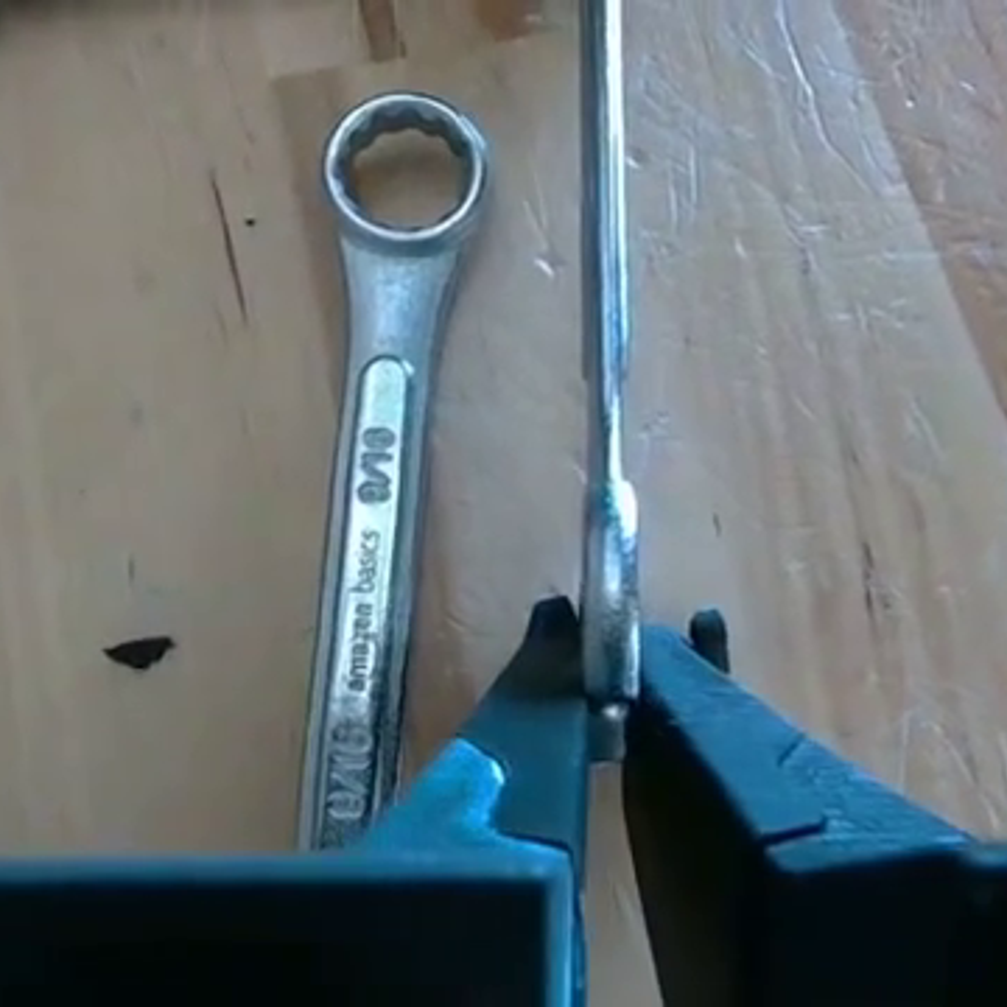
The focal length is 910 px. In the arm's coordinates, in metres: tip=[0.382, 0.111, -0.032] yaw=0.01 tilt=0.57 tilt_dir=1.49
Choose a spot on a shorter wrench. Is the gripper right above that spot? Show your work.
Shorter wrench: at (376, 479)
Spot straight below the gripper: (606, 660)
Error right in the picture ≈ -0.028 m
Error up in the picture ≈ 0.022 m
Picture right, in the arm's axes = (cos(yaw), sin(yaw)) = (cos(0.01), sin(0.01)) = (1.000, 0.010)
Picture up, in the arm's axes = (-sin(yaw), cos(yaw)) = (-0.010, 1.000)
Move = error right × picture right + error up × picture up = -0.028 × (1.000, 0.010) + 0.022 × (-0.010, 1.000) = (-0.028, 0.022) m
New position = tip + move = (0.382, 0.111) + (-0.028, 0.022) = (0.354, 0.133) m
Distance to move = √((-0.028)² + 0.022²) = 0.036 m
Lined up (within 0.02 m)? 0.036 ≥ 0.02, so no
